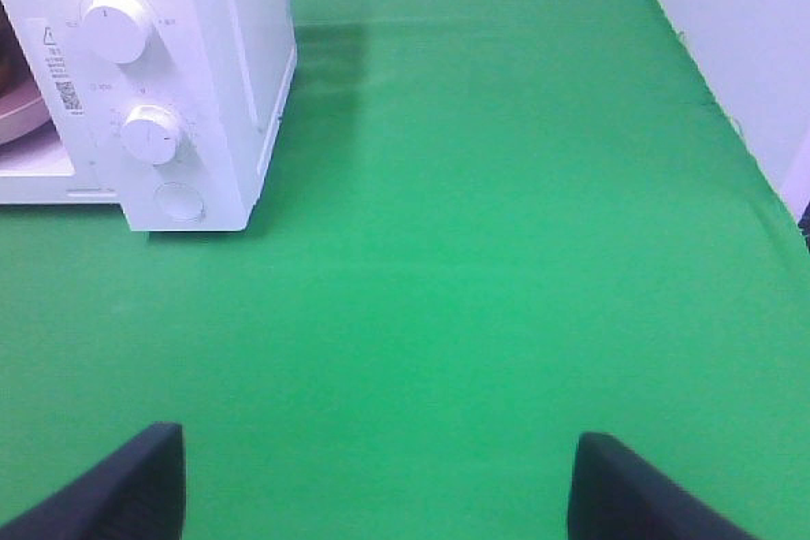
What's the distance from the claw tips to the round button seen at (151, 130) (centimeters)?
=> 39.6 cm in a straight line.
